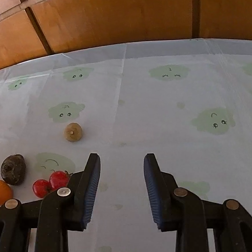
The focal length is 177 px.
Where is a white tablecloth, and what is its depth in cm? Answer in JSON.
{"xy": [212, 98], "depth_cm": 24.8}
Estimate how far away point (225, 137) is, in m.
0.206
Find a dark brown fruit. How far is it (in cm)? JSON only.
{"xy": [13, 168], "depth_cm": 20.9}
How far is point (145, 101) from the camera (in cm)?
27.0
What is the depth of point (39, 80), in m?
0.362
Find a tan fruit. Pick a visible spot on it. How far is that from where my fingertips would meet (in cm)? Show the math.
Where the fingertips would meet: pixel (123, 160), depth ≈ 12.9 cm
Tan fruit: pixel (73, 131), depth ≈ 23.8 cm
Ahead = object depth − fingertip depth = 23.8 − 12.9 = 10.9 cm
Right of the fingertips ≈ -6.9 cm
Down from the fingertips ≈ -0.9 cm
Straight-line distance = √(ahead² + right² + down²) = √(10.9² + (-6.9)² + (-0.9)²) = 12.9 cm
